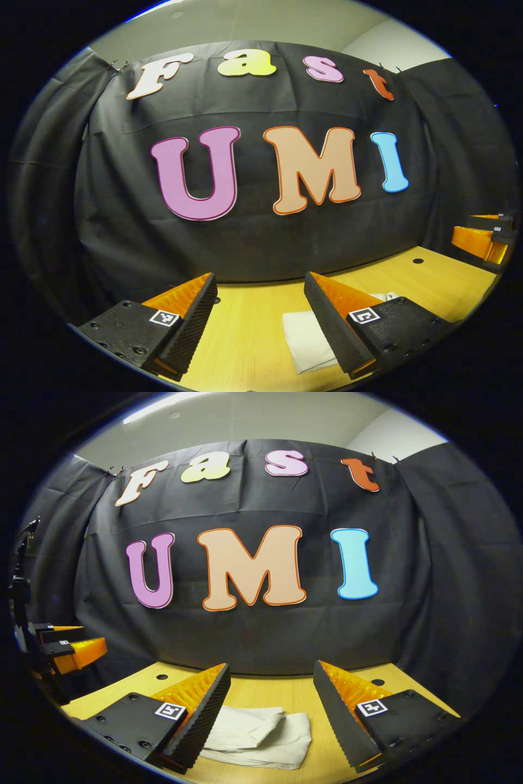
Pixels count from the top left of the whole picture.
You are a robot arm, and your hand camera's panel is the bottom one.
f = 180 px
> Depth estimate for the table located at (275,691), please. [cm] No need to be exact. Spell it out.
fifty centimetres
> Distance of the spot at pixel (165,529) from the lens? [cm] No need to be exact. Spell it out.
sixty-two centimetres
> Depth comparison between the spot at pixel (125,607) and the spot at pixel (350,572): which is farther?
the spot at pixel (125,607)
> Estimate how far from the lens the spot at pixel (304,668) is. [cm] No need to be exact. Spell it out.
fifty-seven centimetres
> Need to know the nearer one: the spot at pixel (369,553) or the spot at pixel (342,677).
the spot at pixel (342,677)
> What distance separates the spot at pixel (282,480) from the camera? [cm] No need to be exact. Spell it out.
fifty-eight centimetres
